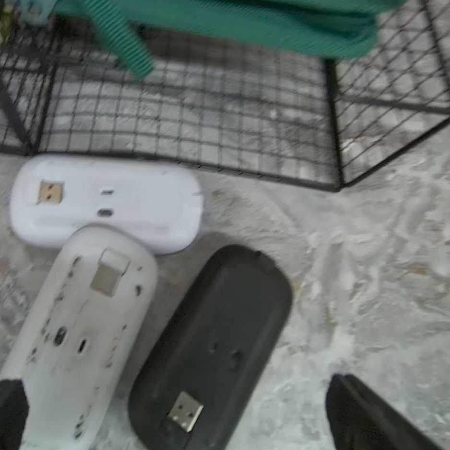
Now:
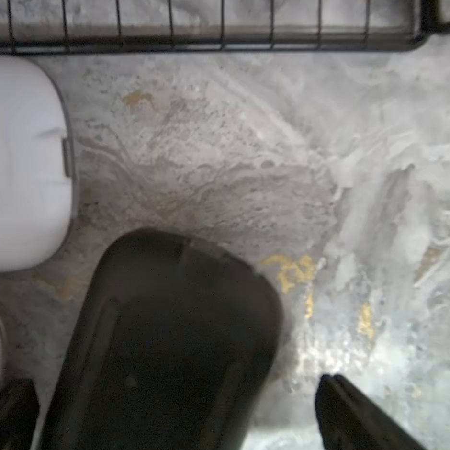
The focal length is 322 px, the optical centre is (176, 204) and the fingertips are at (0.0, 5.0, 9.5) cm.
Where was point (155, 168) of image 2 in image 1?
[224, 224]
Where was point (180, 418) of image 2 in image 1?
[249, 327]
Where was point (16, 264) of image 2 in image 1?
[173, 246]
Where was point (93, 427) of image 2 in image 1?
[206, 325]
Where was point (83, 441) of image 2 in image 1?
[200, 330]
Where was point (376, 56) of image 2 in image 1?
[322, 193]
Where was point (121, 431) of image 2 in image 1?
[220, 329]
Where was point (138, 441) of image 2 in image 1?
[227, 335]
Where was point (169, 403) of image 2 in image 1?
[242, 315]
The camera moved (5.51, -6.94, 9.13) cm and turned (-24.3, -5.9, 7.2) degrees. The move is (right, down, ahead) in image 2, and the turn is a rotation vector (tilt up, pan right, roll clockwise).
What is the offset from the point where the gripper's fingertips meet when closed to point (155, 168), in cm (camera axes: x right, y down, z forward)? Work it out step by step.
In image 1: (224, 224)
Lens distortion: small
With the camera's turn undone = (224, 224) rotated by (24.3, 5.9, -7.2) degrees = (257, 72)
Shift in x = 257 - 155 = 102 px
Pixels from centre = 257 - 176 = 81 px
Depth = (focal length * move right - pixels from centre * move ahead) / shift = (322 * 5.51 - 81 * 9.13) / 102 = (1774.22 - 739.53) / 102 = 1034.69 / 102 = 10.1 cm
Right of the camera = (x - centre x) * depth / focal length = (155 - 176) * 10.1 / 322 = -0.7 cm
Down from the camera = (y - centre y) * depth / focal length = (168 - 204) * 10.1 / 322 = -1.1 cm
Offset = (right, down, depth) - fingertips = (-0.7, -1.1, 10.1) - (0.0, 5.0, 9.5) = (-0.7, -6.1, 0.6) cm
Between the fingers? no
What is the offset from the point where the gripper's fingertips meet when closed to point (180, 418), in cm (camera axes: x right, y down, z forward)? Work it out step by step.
In image 1: (249, 327)
Lens distortion: small
With the camera's turn undone = (249, 327) rotated by (24.3, 5.9, -7.2) degrees = (286, 175)
Shift in y = 175 - 418 = -243 px
Pixels from centre = 175 - 204 = -29 px
Depth = (focal length * move down - pixels from centre * move ahead) / shift = (322 * (-6.94) - (-29) * 9.13) / (-243) = (-2234.68 - (-264.77)) / (-243) = -1969.91 / (-243) = 8.1 cm
Right of the camera: about 0.1 cm
Down from the camera: about 5.0 cm
Offset = (right, down, depth) - fingertips = (0.1, 5.0, 8.1) - (0.0, 5.0, 9.5) = (0.1, 0.0, -1.4) cm
Between the fingers? yes
